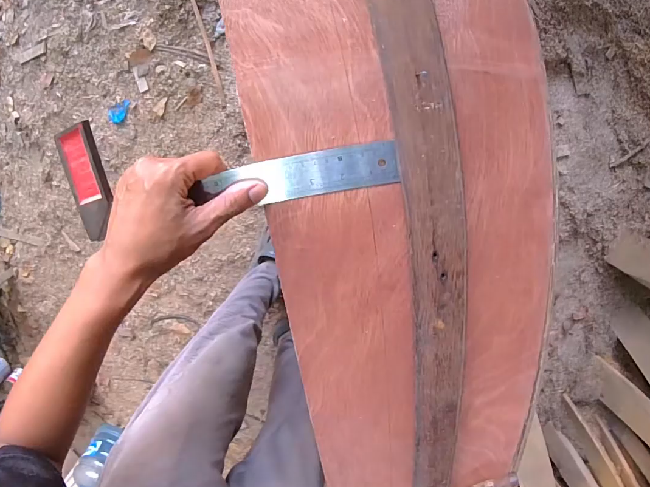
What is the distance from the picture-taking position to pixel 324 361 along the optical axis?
363mm

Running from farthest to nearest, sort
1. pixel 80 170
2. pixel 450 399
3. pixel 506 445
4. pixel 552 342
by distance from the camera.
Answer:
pixel 552 342 > pixel 506 445 > pixel 450 399 > pixel 80 170

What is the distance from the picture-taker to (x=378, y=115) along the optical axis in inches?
11.43

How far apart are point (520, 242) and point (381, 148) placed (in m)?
0.16

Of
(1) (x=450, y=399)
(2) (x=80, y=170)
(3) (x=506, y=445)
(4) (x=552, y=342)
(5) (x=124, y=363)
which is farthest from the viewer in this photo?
(5) (x=124, y=363)

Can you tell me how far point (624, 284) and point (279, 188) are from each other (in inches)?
54.49

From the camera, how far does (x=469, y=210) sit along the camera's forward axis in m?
0.31

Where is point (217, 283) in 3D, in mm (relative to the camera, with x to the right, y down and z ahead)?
(-340, 124, 1146)

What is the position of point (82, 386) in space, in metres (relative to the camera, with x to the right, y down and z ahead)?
(-0.204, 0.117, 0.249)

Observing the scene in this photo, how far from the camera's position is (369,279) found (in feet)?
1.10

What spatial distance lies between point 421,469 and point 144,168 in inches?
17.92

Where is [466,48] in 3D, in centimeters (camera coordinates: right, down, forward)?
(12.2, -16.8, 27.0)

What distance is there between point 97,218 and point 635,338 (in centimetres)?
158.5

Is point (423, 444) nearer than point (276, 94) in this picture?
No

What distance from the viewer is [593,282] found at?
1.15 m

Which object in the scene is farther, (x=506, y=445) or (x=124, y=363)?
(x=124, y=363)

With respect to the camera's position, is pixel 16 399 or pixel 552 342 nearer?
pixel 16 399

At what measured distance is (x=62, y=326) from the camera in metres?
0.24

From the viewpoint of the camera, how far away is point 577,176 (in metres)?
1.03

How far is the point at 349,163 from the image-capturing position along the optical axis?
30.3 centimetres

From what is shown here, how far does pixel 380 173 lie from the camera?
30.5 cm

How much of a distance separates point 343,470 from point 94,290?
1.205ft

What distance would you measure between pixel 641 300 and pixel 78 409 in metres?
1.53
